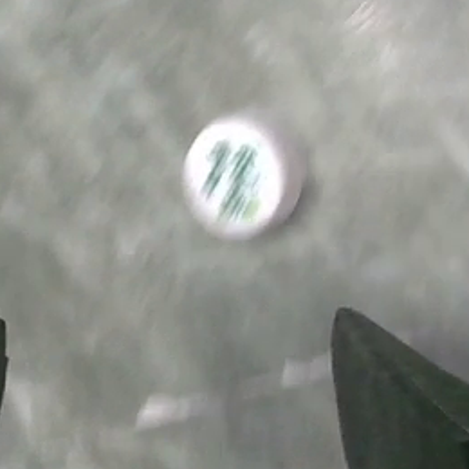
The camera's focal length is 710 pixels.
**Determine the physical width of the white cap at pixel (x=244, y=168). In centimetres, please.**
3.2cm

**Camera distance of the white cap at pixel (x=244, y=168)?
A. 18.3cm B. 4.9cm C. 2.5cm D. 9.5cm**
A

